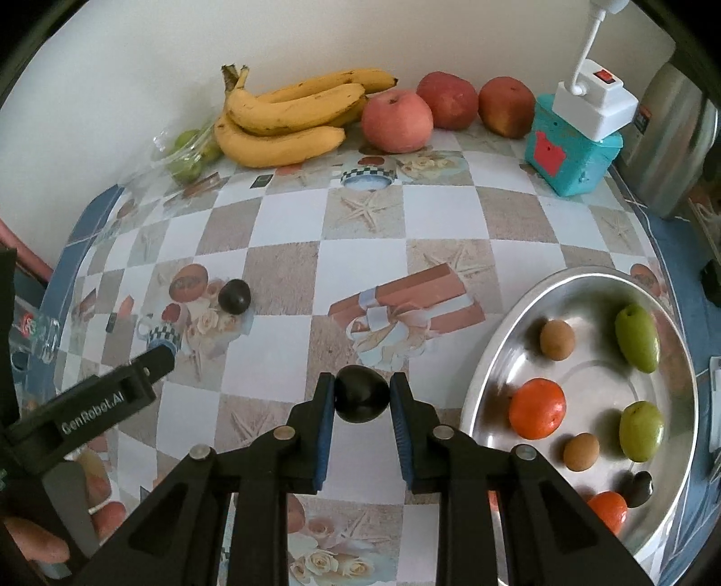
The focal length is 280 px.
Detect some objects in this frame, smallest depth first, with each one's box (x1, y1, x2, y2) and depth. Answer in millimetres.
red tomato: [509, 378, 566, 440], 120 mm
brown round nut: [540, 320, 575, 361], 141 mm
red apple: [361, 89, 433, 153], 210 mm
red apple: [478, 77, 535, 139], 213 mm
red apple: [417, 71, 477, 130], 222 mm
yellow banana bunch: [226, 66, 365, 136], 226 mm
yellow banana bunch: [257, 68, 397, 103], 227 mm
yellow banana bunch: [214, 110, 345, 168], 252 mm
green fruit: [167, 155, 203, 184], 272 mm
green fruit: [172, 129, 200, 152], 309 mm

